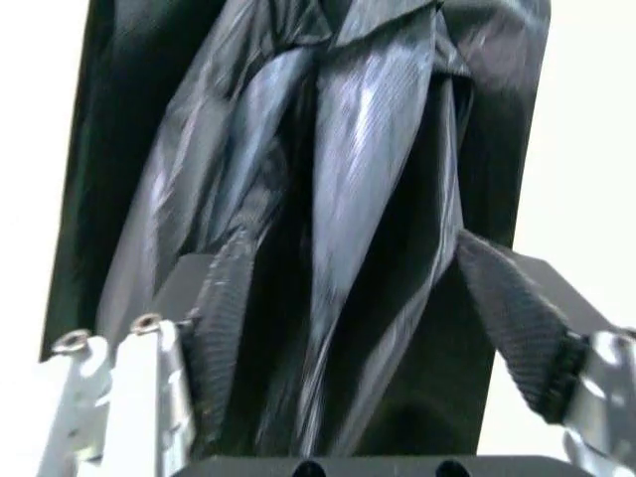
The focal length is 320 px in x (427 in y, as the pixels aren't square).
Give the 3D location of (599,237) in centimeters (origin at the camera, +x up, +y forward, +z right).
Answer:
(0.2, 23.4, 21.1)

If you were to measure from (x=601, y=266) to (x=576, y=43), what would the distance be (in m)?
0.126

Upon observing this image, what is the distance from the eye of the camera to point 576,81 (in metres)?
0.237

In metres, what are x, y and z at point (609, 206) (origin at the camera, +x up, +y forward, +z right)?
(0.020, 0.234, 0.217)

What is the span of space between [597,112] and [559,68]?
0.037 m

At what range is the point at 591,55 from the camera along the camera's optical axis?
9.27 inches

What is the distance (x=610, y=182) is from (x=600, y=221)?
0.022 m

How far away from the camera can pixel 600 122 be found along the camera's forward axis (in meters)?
0.235

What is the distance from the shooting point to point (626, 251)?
232 mm

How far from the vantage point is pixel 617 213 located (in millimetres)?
233

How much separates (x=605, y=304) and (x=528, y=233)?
0.219 feet

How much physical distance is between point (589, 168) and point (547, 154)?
0.101ft

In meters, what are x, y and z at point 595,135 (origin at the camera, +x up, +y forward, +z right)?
(0.059, 0.235, 0.208)

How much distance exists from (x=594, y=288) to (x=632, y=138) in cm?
8.6

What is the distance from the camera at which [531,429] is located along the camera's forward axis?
23.5cm

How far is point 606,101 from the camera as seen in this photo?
0.234 meters

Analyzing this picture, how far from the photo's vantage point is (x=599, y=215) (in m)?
0.234

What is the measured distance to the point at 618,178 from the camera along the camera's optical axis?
23.3 cm
